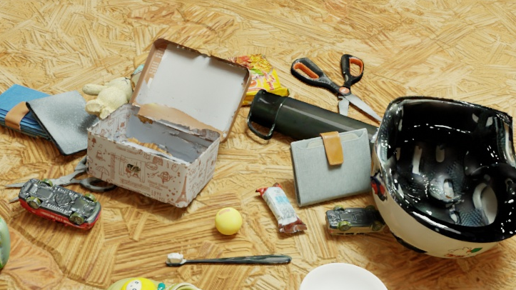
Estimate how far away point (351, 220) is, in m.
0.966
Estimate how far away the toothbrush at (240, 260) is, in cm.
93.2
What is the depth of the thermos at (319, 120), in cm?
110.7
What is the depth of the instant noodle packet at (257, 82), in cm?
121.3
